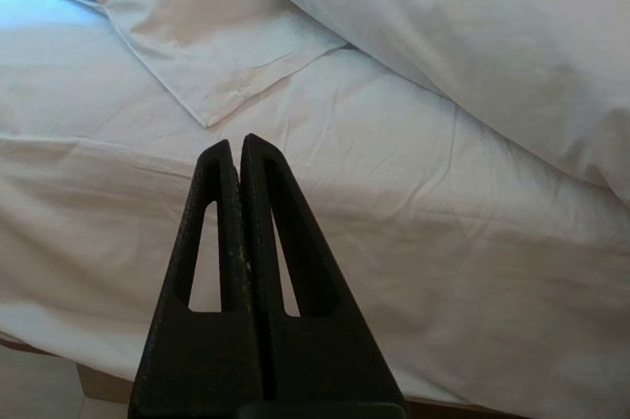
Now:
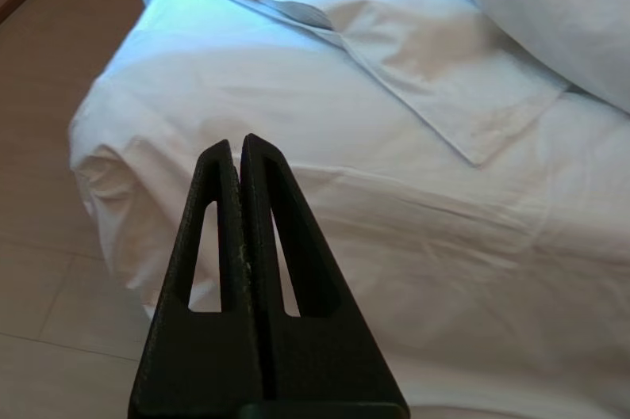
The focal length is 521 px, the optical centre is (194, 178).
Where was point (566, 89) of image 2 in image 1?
[340, 46]
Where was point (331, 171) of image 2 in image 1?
[66, 142]
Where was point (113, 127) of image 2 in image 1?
out of view
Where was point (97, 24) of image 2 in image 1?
hidden
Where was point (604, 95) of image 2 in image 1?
[361, 48]
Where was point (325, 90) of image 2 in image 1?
[78, 63]
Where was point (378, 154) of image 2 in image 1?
[113, 122]
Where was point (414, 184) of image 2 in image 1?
[143, 150]
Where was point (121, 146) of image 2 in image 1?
out of view
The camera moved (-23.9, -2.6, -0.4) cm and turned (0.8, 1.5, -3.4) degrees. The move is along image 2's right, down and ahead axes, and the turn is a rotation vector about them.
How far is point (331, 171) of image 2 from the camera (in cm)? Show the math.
Same point in image 1: (66, 142)
Lens distortion: small
Without the rotation = (66, 142) rotated by (-0.8, -1.5, 3.4) degrees = (54, 141)
Disparity in x = 54 - 331 = -277 px
Pixels from centre = 54 - 194 = -140 px
Depth = (focal length * move right - pixels from centre * move ahead) / disparity = (521 * (-23.9) - (-140) * (-0.4)) / (-277) = (-12451.9 - 56) / (-277) = -12507.9 / (-277) = 45.2 cm
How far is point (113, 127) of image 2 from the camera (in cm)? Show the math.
Same point in image 1: out of view, so can't triangulate
Estimated depth: about 46.7 cm
